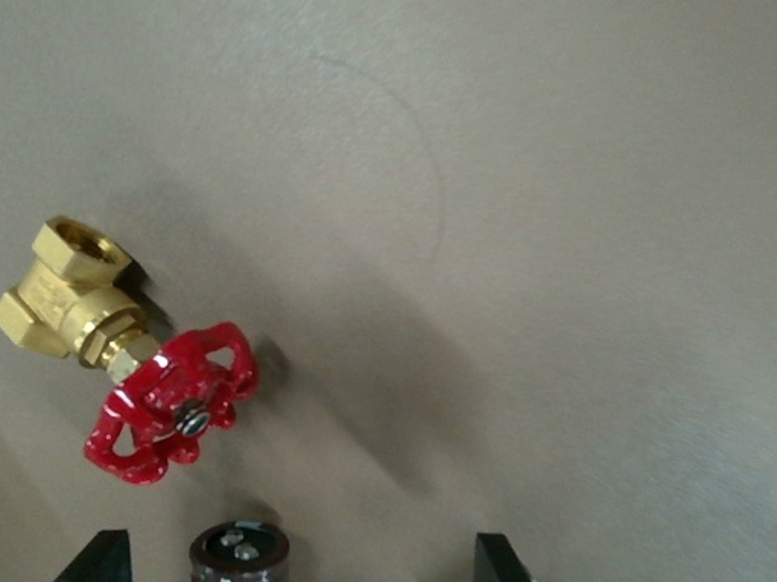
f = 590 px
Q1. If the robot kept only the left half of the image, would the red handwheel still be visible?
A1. Yes.

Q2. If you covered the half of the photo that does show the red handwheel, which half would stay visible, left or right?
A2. Right.

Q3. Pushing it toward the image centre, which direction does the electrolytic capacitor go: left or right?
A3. Right.

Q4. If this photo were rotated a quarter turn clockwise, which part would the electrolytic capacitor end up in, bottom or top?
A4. Top.

